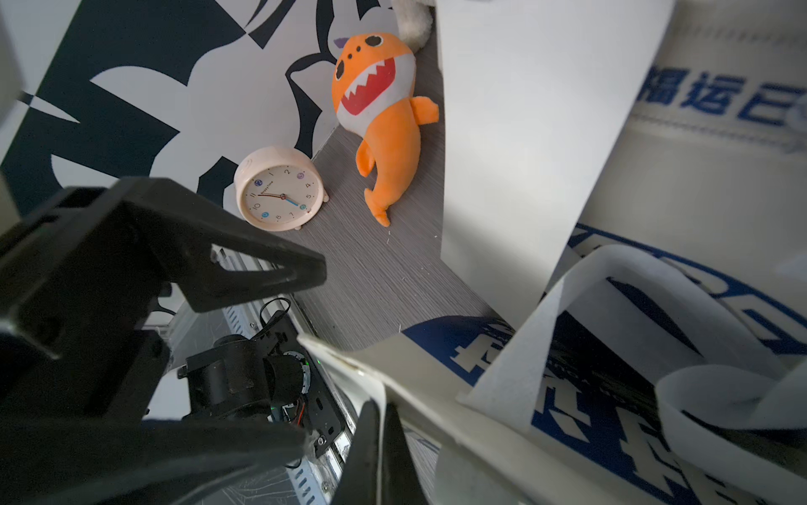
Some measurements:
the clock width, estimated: 0.121 metres
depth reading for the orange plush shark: 0.363 metres
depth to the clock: 0.415 metres
